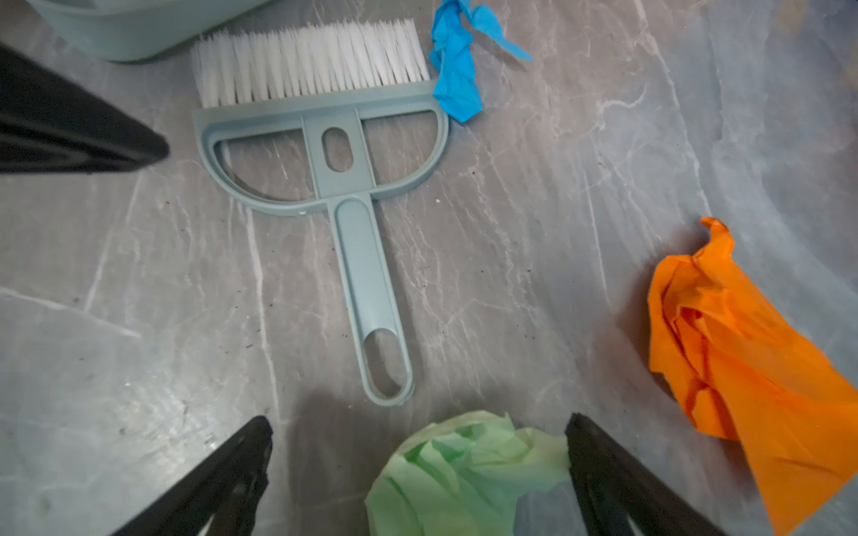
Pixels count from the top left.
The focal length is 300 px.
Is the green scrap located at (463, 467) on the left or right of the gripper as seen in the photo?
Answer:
right
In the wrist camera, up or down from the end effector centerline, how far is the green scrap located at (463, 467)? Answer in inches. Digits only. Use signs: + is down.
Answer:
0.6
